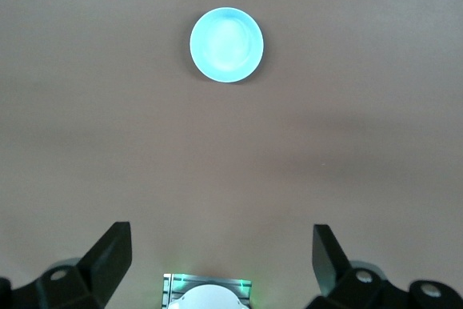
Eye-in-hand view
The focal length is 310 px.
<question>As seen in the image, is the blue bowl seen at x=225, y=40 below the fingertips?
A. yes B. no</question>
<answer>B</answer>
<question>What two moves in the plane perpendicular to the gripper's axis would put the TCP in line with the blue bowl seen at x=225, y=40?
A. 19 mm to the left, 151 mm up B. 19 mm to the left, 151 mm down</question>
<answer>A</answer>
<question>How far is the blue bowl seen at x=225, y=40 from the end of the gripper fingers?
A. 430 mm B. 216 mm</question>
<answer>A</answer>
